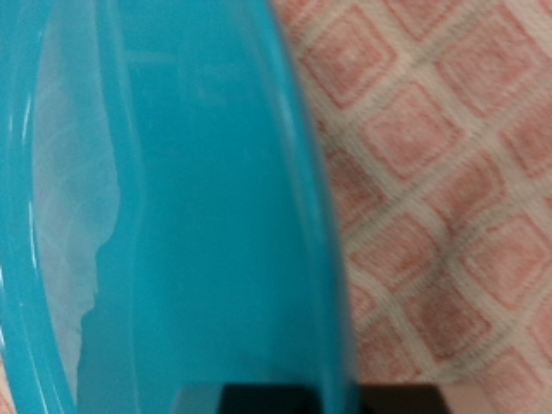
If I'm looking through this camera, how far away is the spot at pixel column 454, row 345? 12.3 cm.
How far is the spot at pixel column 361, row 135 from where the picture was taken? 12.3 cm.
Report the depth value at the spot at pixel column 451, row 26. 11.0 cm.
